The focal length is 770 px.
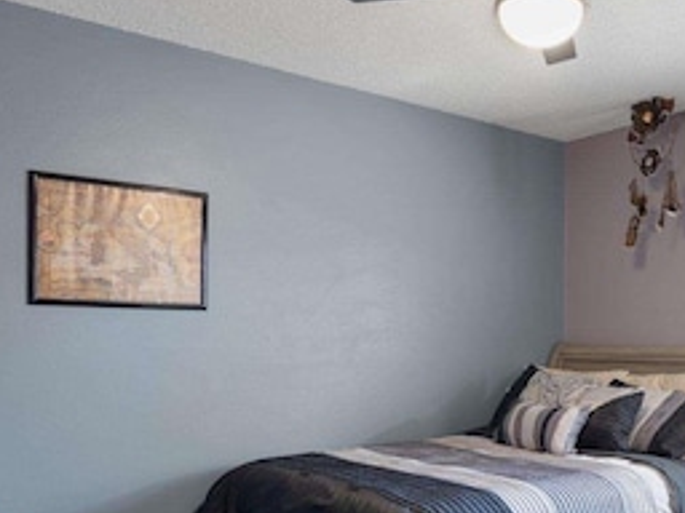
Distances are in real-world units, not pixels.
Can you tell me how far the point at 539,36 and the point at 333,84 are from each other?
183 centimetres

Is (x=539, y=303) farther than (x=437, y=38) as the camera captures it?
Yes

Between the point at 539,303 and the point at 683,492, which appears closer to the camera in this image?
the point at 683,492

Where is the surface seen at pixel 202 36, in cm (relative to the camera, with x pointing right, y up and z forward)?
(-51, 85, 332)

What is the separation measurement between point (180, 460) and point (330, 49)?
5.86 feet

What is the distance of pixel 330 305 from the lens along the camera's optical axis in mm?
3653

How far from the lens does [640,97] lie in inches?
144

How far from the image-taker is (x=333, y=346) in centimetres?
364

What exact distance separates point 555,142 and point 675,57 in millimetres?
1386

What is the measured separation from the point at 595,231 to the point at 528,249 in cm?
40

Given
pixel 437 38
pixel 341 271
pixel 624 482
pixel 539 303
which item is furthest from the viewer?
pixel 539 303

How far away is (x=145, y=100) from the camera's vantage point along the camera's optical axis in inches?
132

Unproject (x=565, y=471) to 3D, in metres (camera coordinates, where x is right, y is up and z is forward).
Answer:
(0.81, -0.79, 2.65)

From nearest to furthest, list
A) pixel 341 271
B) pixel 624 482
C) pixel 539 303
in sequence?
pixel 624 482, pixel 341 271, pixel 539 303

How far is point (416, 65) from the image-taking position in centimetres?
345

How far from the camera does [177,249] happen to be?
3.33m

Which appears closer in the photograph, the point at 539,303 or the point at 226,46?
the point at 226,46

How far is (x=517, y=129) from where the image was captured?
4.31 meters

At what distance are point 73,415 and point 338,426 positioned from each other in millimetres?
1113

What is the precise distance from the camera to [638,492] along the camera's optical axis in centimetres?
255

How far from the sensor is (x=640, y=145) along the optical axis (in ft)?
13.1

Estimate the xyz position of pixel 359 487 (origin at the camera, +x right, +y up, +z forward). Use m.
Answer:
(0.06, -0.75, 2.45)

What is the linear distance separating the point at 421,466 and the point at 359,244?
4.08ft
